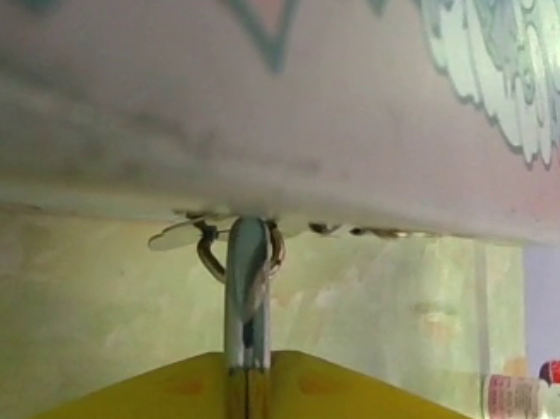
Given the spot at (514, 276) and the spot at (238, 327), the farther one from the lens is the spot at (514, 276).
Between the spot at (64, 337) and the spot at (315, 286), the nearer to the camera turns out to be the spot at (64, 337).
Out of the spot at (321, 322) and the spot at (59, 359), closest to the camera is the spot at (59, 359).
